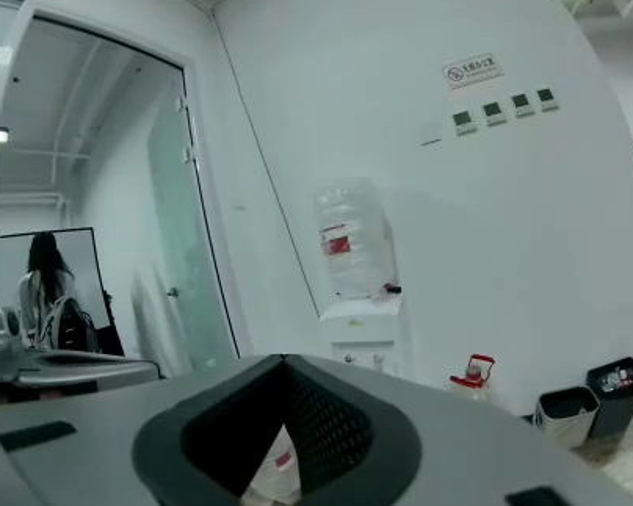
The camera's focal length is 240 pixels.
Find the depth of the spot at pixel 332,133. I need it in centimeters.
~103.0 centimeters
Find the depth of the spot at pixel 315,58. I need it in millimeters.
~987 millimeters
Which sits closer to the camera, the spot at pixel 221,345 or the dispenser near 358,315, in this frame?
the dispenser near 358,315
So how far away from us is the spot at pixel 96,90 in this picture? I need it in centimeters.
~161.5 centimeters
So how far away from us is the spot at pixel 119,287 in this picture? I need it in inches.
~86.6 inches
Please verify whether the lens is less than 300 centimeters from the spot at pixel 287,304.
yes
